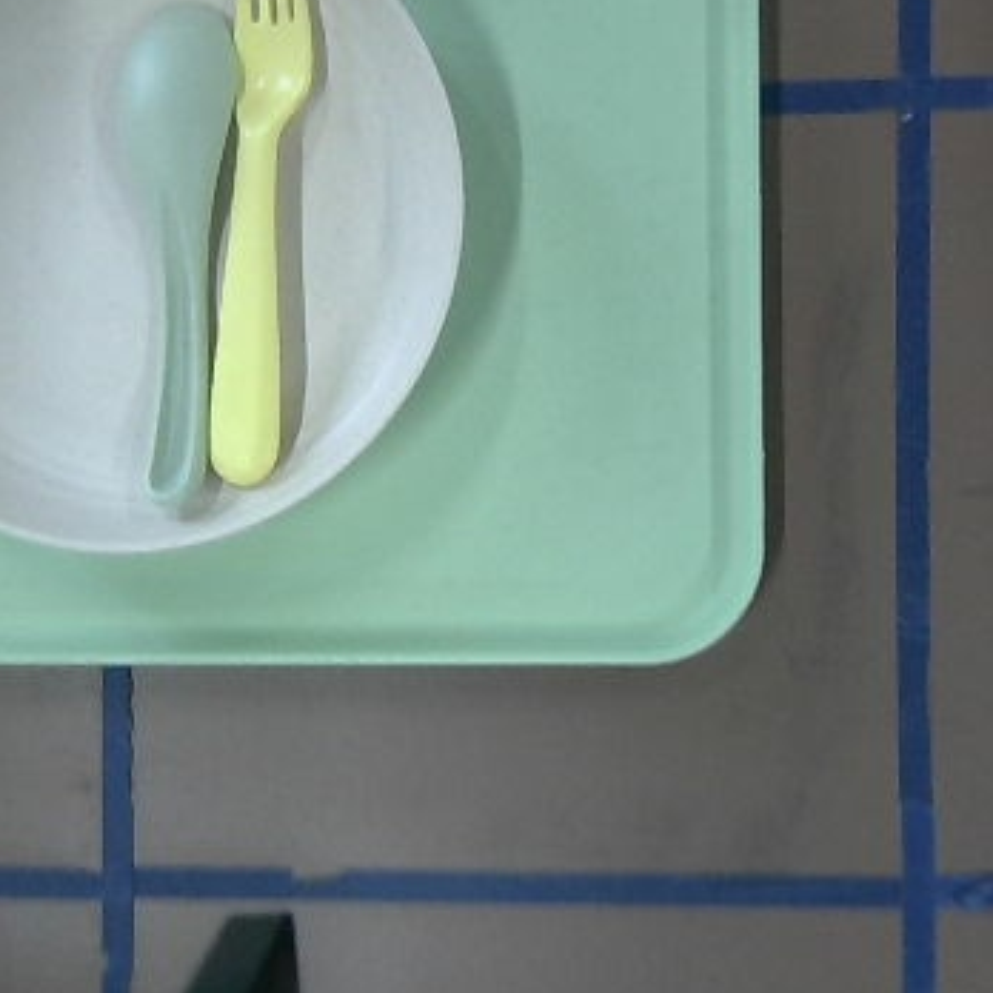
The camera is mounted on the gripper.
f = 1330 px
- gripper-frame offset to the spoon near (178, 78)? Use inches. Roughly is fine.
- Move the gripper 6 in to the left, 6 in up and 10 in forward.
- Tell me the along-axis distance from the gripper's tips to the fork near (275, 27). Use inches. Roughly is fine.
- Roughly 10 in ahead of the tips.
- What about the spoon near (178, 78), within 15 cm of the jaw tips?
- No.
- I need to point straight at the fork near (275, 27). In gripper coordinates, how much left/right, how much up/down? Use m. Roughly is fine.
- To line the gripper up with the fork near (275, 27) in its own frame, it should move 0.11 m to the left and 0.16 m up.
